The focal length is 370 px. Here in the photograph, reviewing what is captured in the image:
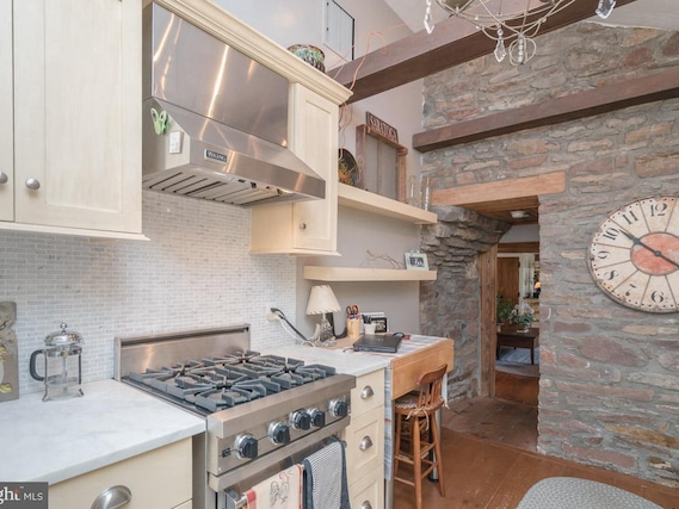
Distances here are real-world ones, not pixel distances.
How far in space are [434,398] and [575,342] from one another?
1.30 m

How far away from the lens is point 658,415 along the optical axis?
2.41 m

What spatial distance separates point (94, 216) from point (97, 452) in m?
0.65

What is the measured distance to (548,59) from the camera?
2890 millimetres

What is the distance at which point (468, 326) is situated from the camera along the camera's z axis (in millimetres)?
4175

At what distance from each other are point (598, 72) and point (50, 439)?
12.0ft

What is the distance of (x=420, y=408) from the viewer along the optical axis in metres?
2.09

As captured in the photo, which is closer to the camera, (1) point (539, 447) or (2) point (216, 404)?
(2) point (216, 404)

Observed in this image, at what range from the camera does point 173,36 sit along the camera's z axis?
134cm

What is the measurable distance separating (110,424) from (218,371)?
0.52 metres

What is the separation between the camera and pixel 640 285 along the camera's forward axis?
2442 millimetres

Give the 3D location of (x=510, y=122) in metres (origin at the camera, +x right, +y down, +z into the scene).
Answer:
(1.38, -1.07, 2.94)

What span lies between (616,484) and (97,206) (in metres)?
3.32

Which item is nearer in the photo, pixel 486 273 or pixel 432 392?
pixel 432 392

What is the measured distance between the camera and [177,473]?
1015 mm

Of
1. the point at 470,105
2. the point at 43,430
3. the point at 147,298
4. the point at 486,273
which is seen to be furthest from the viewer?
the point at 486,273

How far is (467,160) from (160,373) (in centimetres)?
294

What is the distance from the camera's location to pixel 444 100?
136 inches

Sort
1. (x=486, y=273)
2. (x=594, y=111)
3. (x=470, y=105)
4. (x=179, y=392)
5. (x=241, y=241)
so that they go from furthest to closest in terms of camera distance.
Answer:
(x=486, y=273), (x=470, y=105), (x=594, y=111), (x=241, y=241), (x=179, y=392)

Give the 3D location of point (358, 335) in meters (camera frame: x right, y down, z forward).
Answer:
(0.13, 0.56, 2.51)

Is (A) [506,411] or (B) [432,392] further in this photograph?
(A) [506,411]

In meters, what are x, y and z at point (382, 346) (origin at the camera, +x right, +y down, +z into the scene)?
(0.25, 0.52, 2.07)

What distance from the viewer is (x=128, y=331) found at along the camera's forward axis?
152 centimetres
